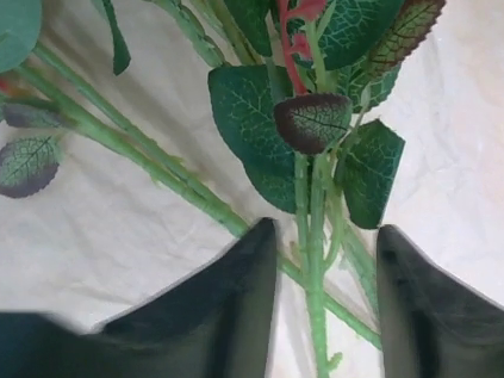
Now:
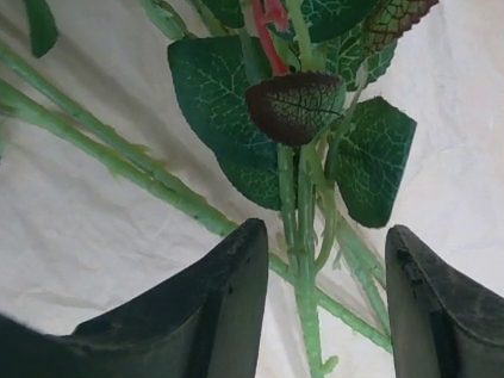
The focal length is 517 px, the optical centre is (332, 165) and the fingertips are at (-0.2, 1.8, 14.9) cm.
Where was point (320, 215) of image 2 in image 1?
[329, 222]
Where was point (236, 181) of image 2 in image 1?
[259, 186]
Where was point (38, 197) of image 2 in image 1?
[85, 201]
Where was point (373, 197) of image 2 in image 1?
[368, 203]
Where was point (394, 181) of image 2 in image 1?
[385, 189]
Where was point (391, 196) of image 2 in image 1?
[382, 202]
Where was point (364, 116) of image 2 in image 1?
[365, 135]
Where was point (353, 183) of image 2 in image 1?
[354, 191]
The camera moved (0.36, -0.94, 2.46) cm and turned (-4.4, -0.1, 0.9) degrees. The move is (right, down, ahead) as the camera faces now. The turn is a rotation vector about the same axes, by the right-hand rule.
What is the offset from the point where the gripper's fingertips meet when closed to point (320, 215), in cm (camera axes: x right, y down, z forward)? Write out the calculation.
Same point in image 1: (329, 222)
Lens distortion: small
With the camera's turn undone = (329, 222) rotated by (4.4, 0.1, -0.9) degrees = (330, 182)
Disparity in y = 182 - 215 = -33 px
Pixels from centre = 182 - 165 = 17 px
Depth = (focal length * move down - pixels from centre * move ahead) / disparity = (517 * (-0.94) - 17 * 2.46) / (-33) = (-485.98 - 41.82) / (-33) = -527.8 / (-33) = 16.0 cm
Right of the camera = (x - centre x) * depth / focal length = (320 - 332) * 16.0 / 517 = -0.4 cm
Down from the camera = (y - centre y) * depth / focal length = (215 - 165) * 16.0 / 517 = 1.5 cm
Offset = (right, down, depth) - fingertips = (-0.4, 1.5, 16.0) - (-0.2, 1.8, 14.9) = (-0.2, -0.3, 1.1) cm
Between the fingers? maybe
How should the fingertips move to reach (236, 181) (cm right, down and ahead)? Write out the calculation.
Same point in image 1: (259, 186)
Lens distortion: small
With the camera's turn undone = (259, 186) rotated by (4.4, 0.1, -0.9) degrees = (260, 147)
Disparity in y = 147 - 181 = -34 px
Pixels from centre = 147 - 165 = -18 px
Depth = (focal length * move down - pixels from centre * move ahead) / disparity = (517 * (-0.94) - (-18) * 2.46) / (-34) = (-485.98 - (-44.28)) / (-34) = -441.7 / (-34) = 13.0 cm
Right of the camera = (x - centre x) * depth / focal length = (236 - 332) * 13.0 / 517 = -2.4 cm
Down from the camera = (y - centre y) * depth / focal length = (181 - 165) * 13.0 / 517 = 0.4 cm
Offset = (right, down, depth) - fingertips = (-2.4, 0.4, 13.0) - (-0.2, 1.8, 14.9) = (-2.2, -1.4, -1.9) cm
Between the fingers? no
